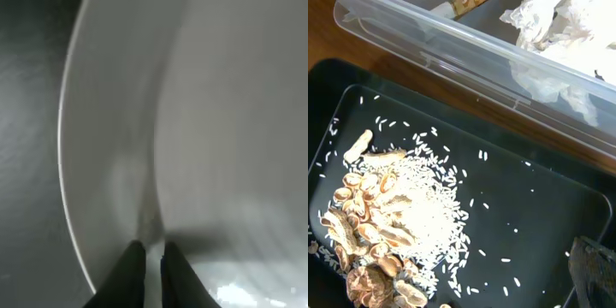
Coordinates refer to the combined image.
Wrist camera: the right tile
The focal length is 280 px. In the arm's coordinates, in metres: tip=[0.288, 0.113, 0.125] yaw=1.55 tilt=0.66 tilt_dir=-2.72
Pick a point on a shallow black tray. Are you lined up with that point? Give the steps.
Shallow black tray: pixel (549, 213)
Spot straight below the gripper: (488, 218)
Gap right in the image ≈ 0.045 m
Gap up in the image ≈ 0.005 m
Image right, in the arm's axes = (cos(yaw), sin(yaw)) = (cos(1.55), sin(1.55)) = (0.021, 1.000)
Image up, in the arm's axes = (-sin(yaw), cos(yaw)) = (-1.000, 0.021)
Move = gap right × image right + gap up × image up = 0.045 × (0.021, 1.000) + 0.005 × (-1.000, 0.021) = (-0.004, 0.045) m
Target = tip + move = (0.288, 0.113) + (-0.004, 0.045) = (0.284, 0.158) m
Length of the move = √((-0.004)² + 0.045²) = 0.045 m
Lined up (within 0.02 m)? 0.045 ≥ 0.02, so no
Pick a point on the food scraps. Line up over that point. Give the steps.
Food scraps: pixel (377, 231)
Spot straight below the gripper: (488, 218)
Gap right in the image ≈ -0.094 m
Gap up in the image ≈ -0.014 m
Image right, in the arm's axes = (cos(yaw), sin(yaw)) = (cos(1.55), sin(1.55)) = (0.021, 1.000)
Image up, in the arm's axes = (-sin(yaw), cos(yaw)) = (-1.000, 0.021)
Move = gap right × image right + gap up × image up = -0.094 × (0.021, 1.000) + (-0.014) × (-1.000, 0.021) = (0.012, -0.094) m
Target = tip + move = (0.288, 0.113) + (0.012, -0.094) = (0.300, 0.019) m
Length of the move = √(0.012² + (-0.094)²) = 0.095 m
Lined up before moving (within 0.02 m)? 0.095 ≥ 0.02, so no
